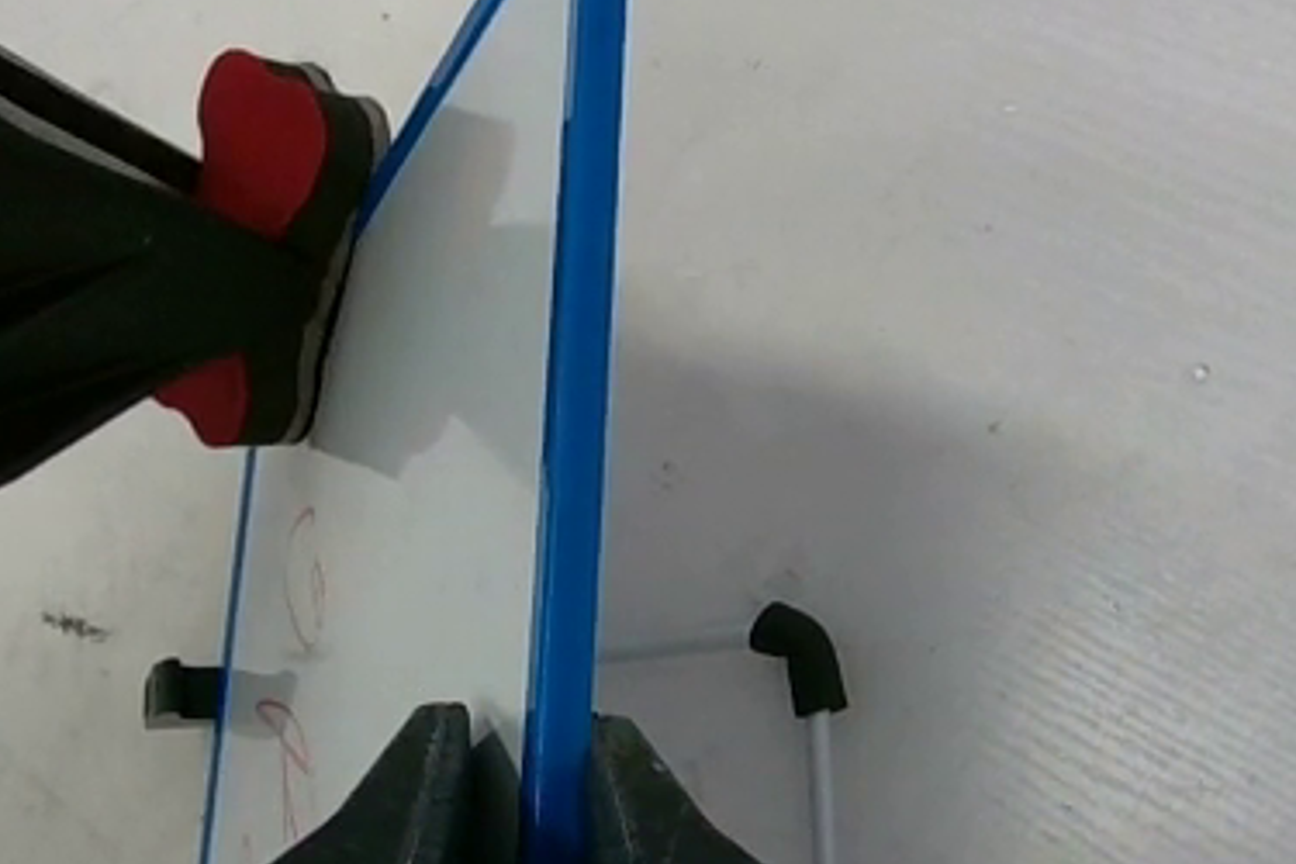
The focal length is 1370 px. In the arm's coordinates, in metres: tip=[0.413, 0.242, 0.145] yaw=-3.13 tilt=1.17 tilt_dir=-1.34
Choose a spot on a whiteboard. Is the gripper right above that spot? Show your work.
Whiteboard: pixel (416, 551)
Where the gripper would land: (837, 801)
Offset right in the picture ≈ -0.023 m
Offset up in the picture ≈ 0.026 m
Picture right, in the arm's axes = (cos(yaw), sin(yaw)) = (cos(-3.13), sin(-3.13)) = (-1.000, -0.012)
Picture up, in the arm's axes = (-sin(yaw), cos(yaw)) = (0.012, -1.000)
Move = offset right · picture right + offset up · picture up = -0.023 · (-1.000, -0.012) + 0.026 · (0.012, -1.000) = (0.023, -0.026) m
Target = tip + move = (0.413, 0.242) + (0.023, -0.026) = (0.436, 0.216) m
Distance to move = √(0.023² + (-0.026)²) = 0.035 m
Lined up (within 0.02 m)? 0.035 ≥ 0.02, so no
